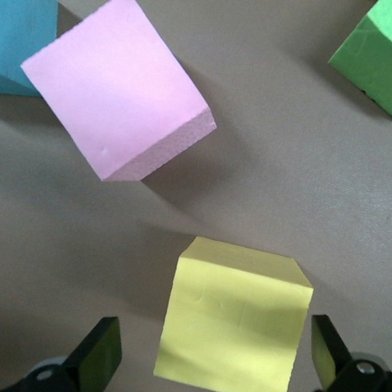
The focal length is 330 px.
Lining up with the skewed yellow block at (232, 319) — what's the left/right and up/down move for the gripper?

Right 0.8 centimeters and up 0.8 centimeters.

The skewed yellow block at (232, 319) — depth?

Around 14.9 centimeters.

